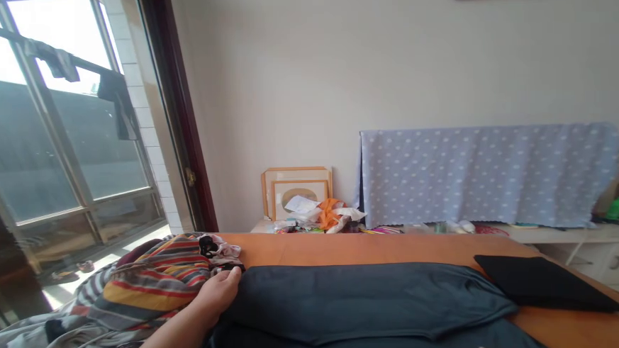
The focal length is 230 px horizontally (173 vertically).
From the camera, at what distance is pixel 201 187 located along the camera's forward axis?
4.481 ft

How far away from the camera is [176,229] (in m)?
1.46

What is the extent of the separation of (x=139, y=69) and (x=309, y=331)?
159.9cm

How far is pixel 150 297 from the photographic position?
1.170 feet

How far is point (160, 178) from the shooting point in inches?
53.30

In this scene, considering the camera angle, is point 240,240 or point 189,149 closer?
point 240,240

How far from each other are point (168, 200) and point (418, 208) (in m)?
1.56

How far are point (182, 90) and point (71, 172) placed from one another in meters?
2.01

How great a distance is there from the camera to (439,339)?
0.33m

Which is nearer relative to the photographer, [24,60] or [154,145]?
[154,145]

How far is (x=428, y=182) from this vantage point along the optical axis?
1.33 meters

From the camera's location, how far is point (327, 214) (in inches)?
51.35

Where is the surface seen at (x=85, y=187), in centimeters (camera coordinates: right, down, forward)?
(-233.0, 20.3, 228.5)

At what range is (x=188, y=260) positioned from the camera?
1.583ft

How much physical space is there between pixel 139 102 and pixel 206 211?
87.8 cm

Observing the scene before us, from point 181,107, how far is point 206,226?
94.2cm

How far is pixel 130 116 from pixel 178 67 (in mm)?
1373

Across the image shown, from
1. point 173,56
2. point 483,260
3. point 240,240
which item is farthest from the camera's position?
point 173,56

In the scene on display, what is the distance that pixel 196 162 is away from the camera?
133.3cm

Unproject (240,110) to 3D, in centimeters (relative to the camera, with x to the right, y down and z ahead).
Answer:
(-45.6, -54.5, 156.2)

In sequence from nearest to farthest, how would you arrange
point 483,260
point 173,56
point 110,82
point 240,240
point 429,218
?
1. point 483,260
2. point 240,240
3. point 173,56
4. point 429,218
5. point 110,82

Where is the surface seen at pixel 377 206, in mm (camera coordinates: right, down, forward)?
(404, 267, 1337)

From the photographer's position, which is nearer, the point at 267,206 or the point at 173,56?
the point at 173,56
